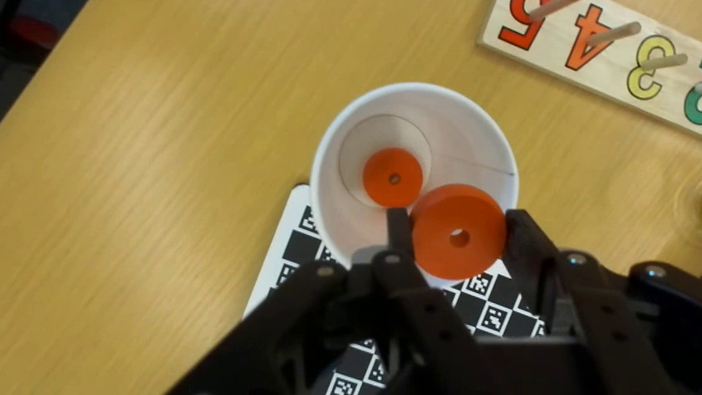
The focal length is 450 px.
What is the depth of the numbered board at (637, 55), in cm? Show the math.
Real span ≈ 5.5 cm
Edge pixels: (618, 102), (653, 20)
Span in the image = sqrt((653 - 618)^2 + (102 - 20)^2) = 89 px
Distance from the camera = focal length * real span / span in the image = 450 * 5.5 / 89 = 27.8 cm
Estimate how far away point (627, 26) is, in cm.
24.9
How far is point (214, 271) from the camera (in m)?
0.295
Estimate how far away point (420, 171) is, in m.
0.274
